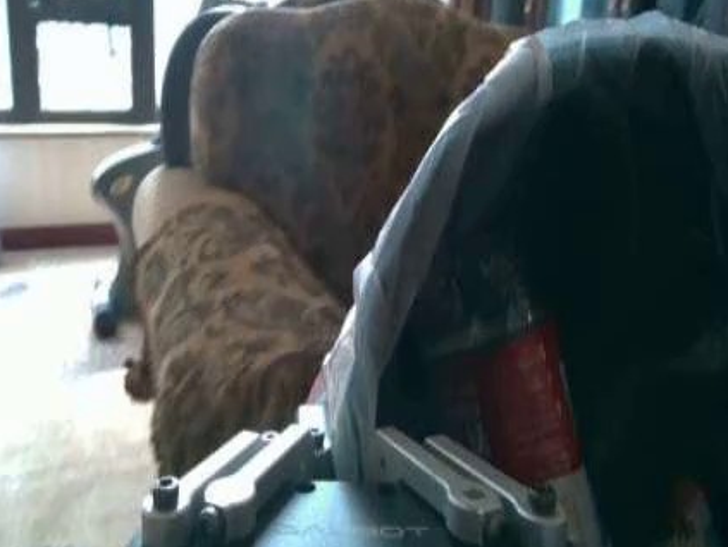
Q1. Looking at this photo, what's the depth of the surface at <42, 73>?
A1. About 2.29 m from the camera.

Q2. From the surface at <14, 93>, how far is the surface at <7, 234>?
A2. They're about 0.47 m apart.

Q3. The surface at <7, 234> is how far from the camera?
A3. The camera is 2.31 m from the surface at <7, 234>.

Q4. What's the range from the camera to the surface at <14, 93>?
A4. It's 2.28 m away.

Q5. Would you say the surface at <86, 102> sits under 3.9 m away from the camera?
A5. Yes

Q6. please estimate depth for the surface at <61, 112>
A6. 2.37 m, roughly.

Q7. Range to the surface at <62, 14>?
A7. About 2.25 m.

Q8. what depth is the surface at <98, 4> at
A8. The depth is 2.29 m.

